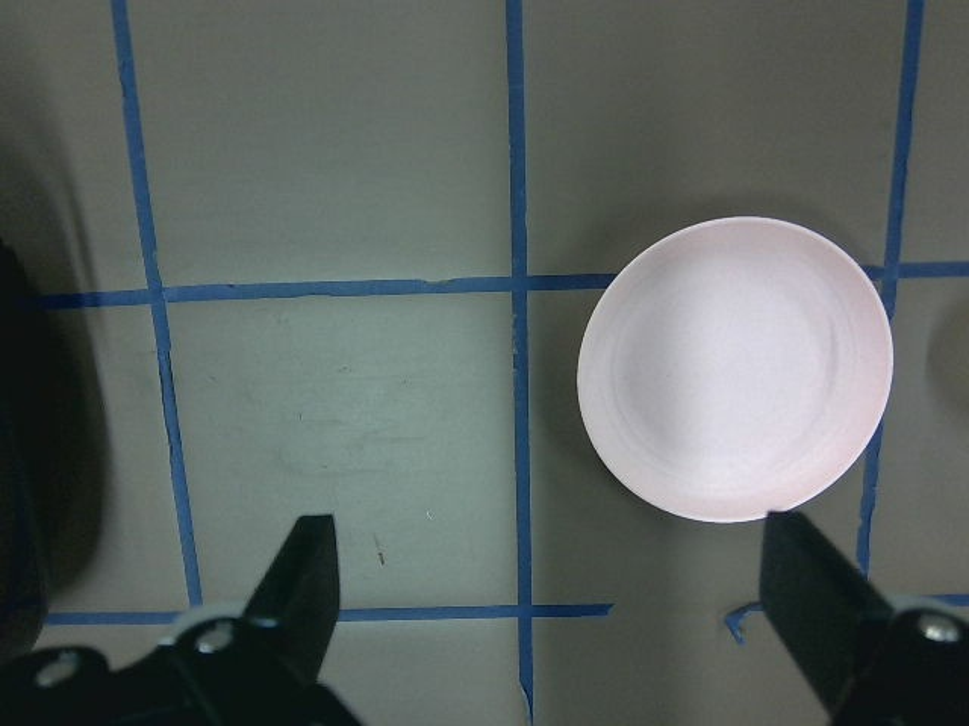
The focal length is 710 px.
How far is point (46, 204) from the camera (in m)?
0.455
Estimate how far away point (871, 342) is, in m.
0.447
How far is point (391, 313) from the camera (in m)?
0.469
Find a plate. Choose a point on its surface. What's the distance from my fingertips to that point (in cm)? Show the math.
Where the fingertips would meet: pixel (547, 532), depth ≈ 15.9 cm
Plate: pixel (735, 356), depth ≈ 46.7 cm
Forward = object depth - fingertip depth = 46.7 - 15.9 = 30.8 cm
Right of the fingertips ≈ 14.6 cm
Down from the fingertips ≈ -4.1 cm
Total distance = √(forward² + right² + down²) = √(30.8² + 14.6² + (-4.1)²) = 34.3 cm
